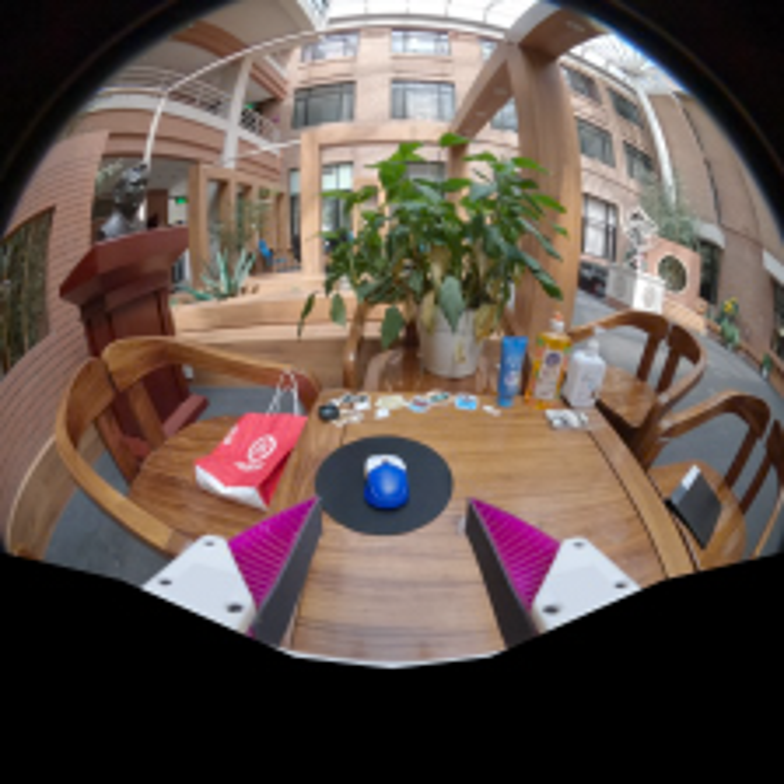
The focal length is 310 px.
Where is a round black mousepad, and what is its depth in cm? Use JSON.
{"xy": [341, 477], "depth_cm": 46.9}
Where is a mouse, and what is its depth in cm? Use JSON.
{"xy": [386, 477], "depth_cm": 41.5}
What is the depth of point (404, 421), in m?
0.612
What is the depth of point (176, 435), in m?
0.809
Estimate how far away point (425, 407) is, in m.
0.659
